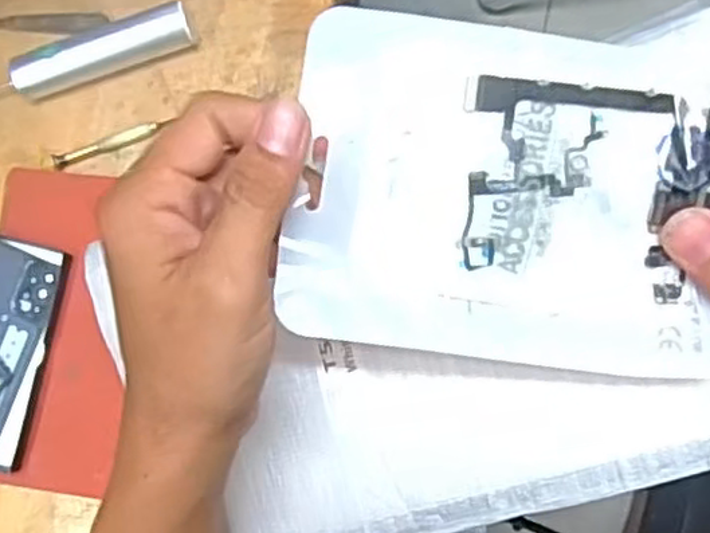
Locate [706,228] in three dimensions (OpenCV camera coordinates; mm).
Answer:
(116, -11, 290)

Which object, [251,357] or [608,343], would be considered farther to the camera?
[608,343]

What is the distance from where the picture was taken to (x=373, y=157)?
0.924ft

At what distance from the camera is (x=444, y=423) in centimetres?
33.0

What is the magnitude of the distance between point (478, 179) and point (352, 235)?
45 mm

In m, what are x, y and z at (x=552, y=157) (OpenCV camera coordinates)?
(0.065, -0.035, 0.292)

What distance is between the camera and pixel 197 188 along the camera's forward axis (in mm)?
279

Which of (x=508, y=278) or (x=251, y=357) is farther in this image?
(x=508, y=278)

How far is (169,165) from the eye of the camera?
0.271 meters

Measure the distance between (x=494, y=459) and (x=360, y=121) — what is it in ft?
0.459

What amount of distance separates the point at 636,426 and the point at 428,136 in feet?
0.436

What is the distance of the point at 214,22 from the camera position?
0.670 metres

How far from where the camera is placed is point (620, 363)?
0.301 metres

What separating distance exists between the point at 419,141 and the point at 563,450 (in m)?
0.130

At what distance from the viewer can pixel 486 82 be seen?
28.5cm

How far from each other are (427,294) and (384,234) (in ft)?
0.085

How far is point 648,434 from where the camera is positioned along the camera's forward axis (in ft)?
1.025

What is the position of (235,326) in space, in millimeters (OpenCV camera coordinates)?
(-37, 19, 258)

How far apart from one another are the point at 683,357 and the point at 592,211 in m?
0.061

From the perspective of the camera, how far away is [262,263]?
0.262 m
